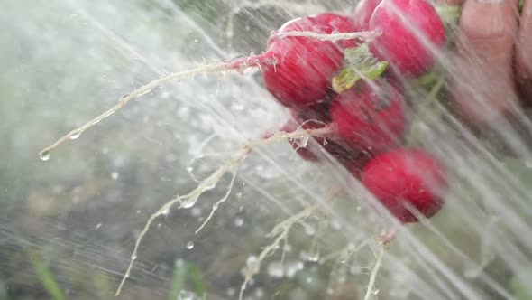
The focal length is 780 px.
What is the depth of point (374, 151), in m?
0.29
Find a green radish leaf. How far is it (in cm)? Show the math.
Position in the image: (358, 68)
Edges: (333, 86), (374, 57)
Size in pixels = √((374 − 333)² + (86 − 57)²) = 50 px
True size ≈ 1.8 cm
Distance = focal length × true size ÷ size in pixels = 780 × 1.8 ÷ 50 = 28.1 cm
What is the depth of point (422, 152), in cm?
29.4
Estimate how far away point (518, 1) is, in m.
0.28
